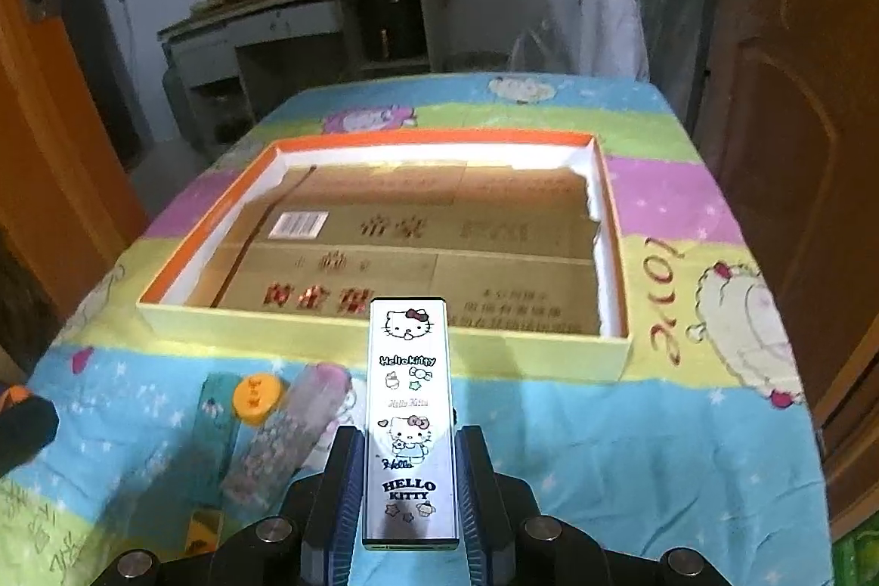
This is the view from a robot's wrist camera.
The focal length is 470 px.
In the robot's view, is the long white Hello Kitty box at 410,422 narrower than 0.011m?
[1] No
[2] Yes
1
For the small orange cap at 255,395 to end up at the long white Hello Kitty box at 410,422, does it shift right or left?
[1] left
[2] right
2
Which way must the patterned tube move to be centred horizontally in the photo, right or left?
[1] left
[2] right
2
Which way must the shallow orange-rimmed tray at 496,352 move to reach the teal card, left or right?
[1] left
[2] right
1
